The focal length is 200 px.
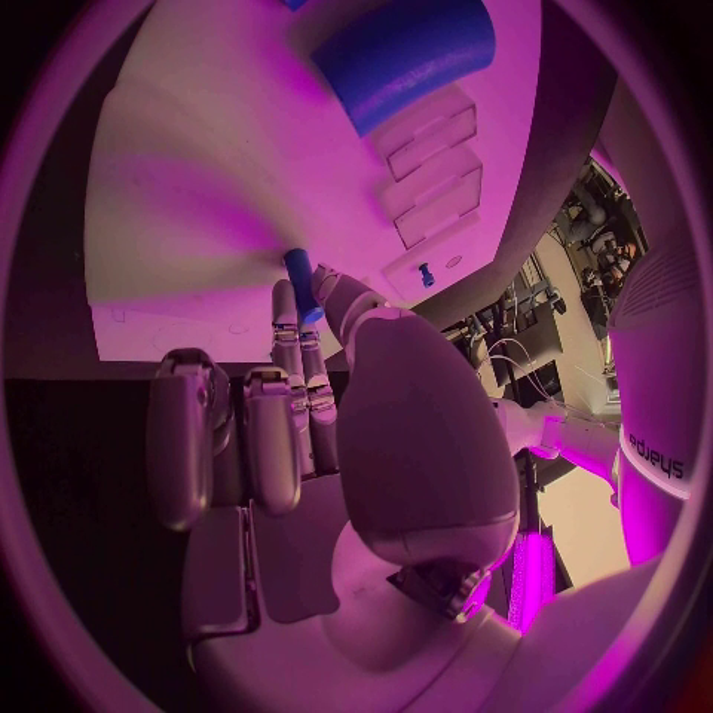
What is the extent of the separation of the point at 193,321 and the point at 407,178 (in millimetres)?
188

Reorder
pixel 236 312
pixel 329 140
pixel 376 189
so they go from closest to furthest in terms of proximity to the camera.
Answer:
1. pixel 329 140
2. pixel 376 189
3. pixel 236 312

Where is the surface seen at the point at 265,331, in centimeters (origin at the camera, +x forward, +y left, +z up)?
(21.9, 10.0, 2.3)

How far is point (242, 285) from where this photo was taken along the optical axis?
0.14m

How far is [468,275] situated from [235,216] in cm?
34.5

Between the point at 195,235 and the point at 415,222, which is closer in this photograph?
the point at 195,235

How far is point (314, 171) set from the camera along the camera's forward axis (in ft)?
0.29

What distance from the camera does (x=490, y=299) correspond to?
22.15 inches

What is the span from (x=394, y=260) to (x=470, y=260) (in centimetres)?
13.9

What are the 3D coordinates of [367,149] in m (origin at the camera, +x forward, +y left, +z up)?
(0.086, -0.009, 0.089)

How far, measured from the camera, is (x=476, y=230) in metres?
0.18

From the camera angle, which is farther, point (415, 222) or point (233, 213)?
point (415, 222)

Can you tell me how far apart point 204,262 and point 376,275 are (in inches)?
6.26

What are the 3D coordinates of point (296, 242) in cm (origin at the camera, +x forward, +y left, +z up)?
(12.8, 3.8, 6.3)

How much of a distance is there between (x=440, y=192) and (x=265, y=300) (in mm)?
157

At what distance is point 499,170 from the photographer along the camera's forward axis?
111 millimetres

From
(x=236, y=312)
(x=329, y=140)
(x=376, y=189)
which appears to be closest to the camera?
(x=329, y=140)

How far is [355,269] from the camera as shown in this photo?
0.602ft

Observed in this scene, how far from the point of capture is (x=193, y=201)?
7.0 cm

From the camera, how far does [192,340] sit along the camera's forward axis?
165 millimetres

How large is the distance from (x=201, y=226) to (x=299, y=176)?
2.30 inches

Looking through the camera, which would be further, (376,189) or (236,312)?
(236,312)

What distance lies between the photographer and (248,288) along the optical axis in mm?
147
